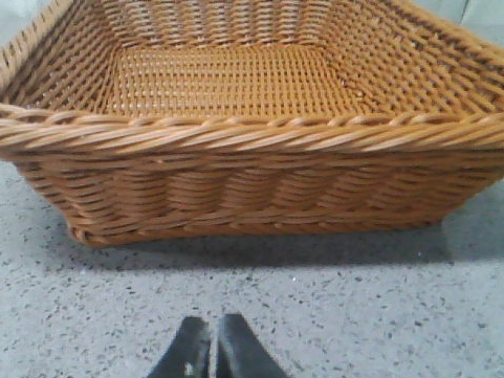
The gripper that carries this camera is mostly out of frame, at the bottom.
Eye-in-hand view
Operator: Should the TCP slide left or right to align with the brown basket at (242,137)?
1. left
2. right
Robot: 2
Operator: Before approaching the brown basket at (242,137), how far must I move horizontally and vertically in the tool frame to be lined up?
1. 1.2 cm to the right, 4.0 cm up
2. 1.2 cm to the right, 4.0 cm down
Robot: 1
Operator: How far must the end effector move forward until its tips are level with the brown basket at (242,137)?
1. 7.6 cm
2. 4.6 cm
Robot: 1
